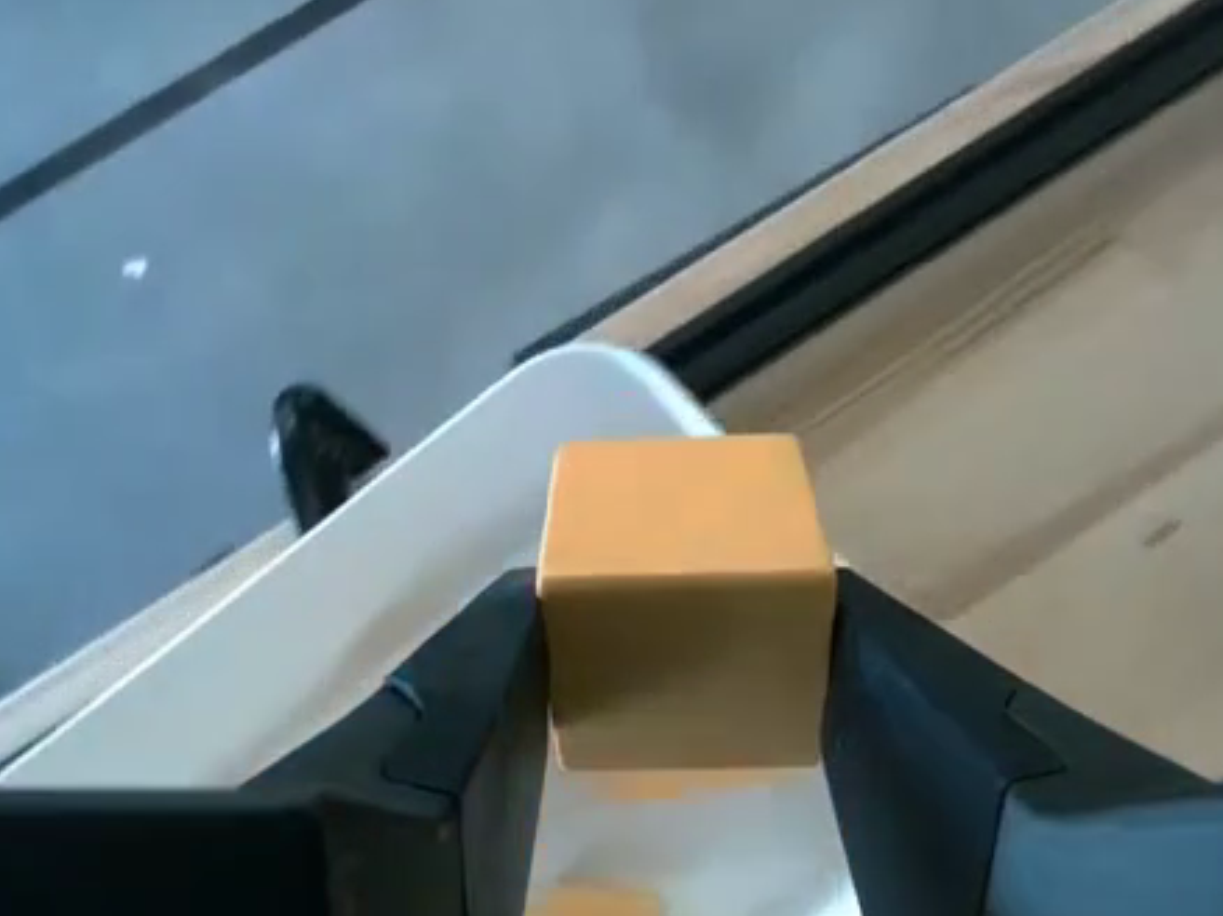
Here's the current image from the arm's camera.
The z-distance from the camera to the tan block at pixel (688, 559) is 9.4cm.
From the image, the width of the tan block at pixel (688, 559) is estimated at 3.0cm.
